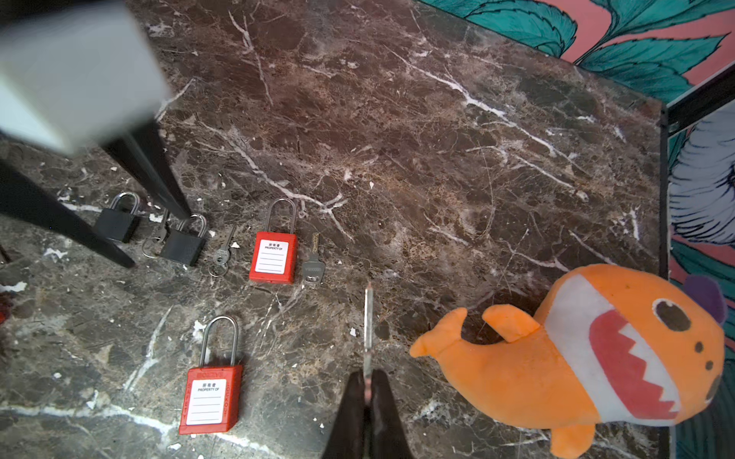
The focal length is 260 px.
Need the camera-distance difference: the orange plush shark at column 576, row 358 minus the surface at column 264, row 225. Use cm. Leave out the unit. -8.1
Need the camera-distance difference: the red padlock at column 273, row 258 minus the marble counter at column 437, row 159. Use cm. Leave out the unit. -7.7
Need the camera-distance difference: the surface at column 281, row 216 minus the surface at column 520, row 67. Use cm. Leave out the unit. -10.7
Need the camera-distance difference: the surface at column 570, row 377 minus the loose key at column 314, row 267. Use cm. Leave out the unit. -7.2
